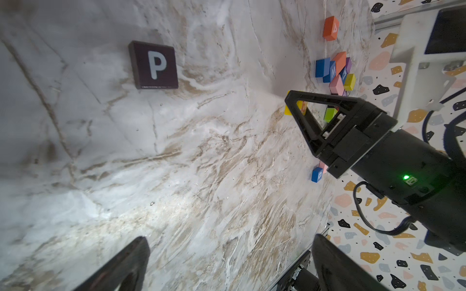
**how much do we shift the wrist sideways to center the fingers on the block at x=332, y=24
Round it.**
0.19 m to the right.

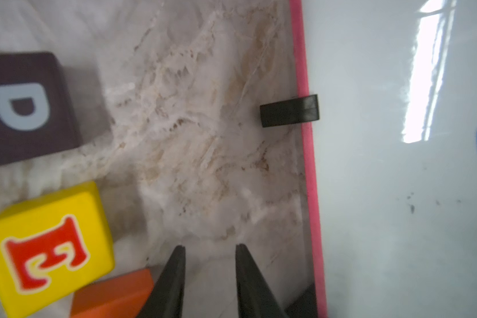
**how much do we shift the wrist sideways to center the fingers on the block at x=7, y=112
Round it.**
0.06 m to the left.

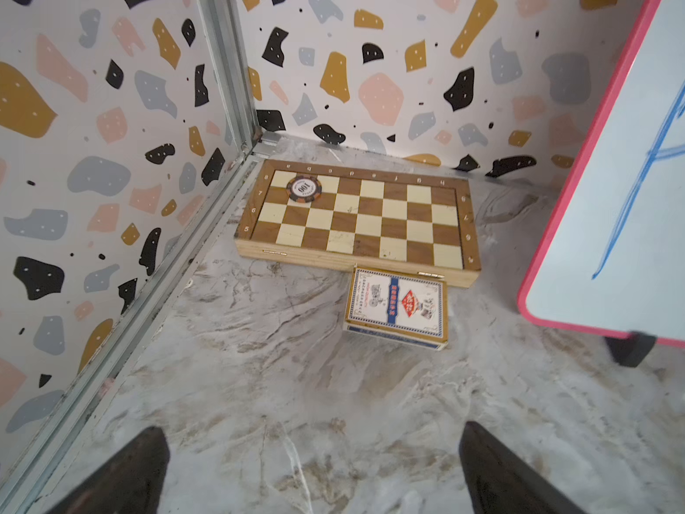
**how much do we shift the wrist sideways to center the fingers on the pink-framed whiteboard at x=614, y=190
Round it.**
0.20 m to the right.

